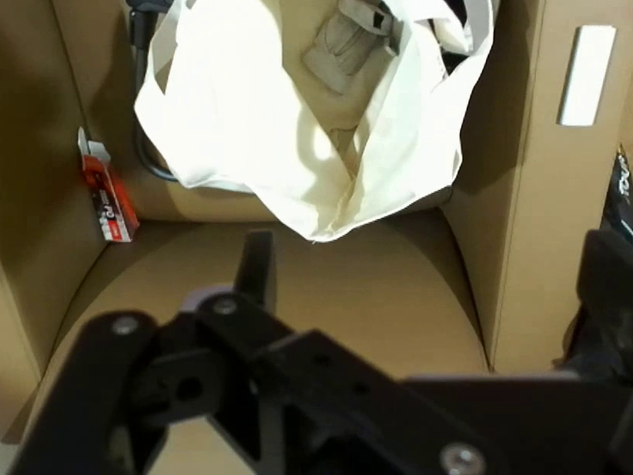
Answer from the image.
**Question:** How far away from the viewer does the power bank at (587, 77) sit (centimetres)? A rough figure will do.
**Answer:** The z-distance from the camera to the power bank at (587, 77) is 52 cm.

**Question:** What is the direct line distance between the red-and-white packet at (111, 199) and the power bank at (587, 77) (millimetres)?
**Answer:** Between the red-and-white packet at (111, 199) and the power bank at (587, 77), the distance is 660 mm.

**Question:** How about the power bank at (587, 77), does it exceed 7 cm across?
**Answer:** No.

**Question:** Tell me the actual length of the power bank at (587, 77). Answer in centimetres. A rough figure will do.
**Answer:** The actual length of the power bank at (587, 77) is close to 9 cm.

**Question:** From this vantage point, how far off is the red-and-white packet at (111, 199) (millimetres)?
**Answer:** The camera sees the red-and-white packet at (111, 199) at a depth of 847 mm.

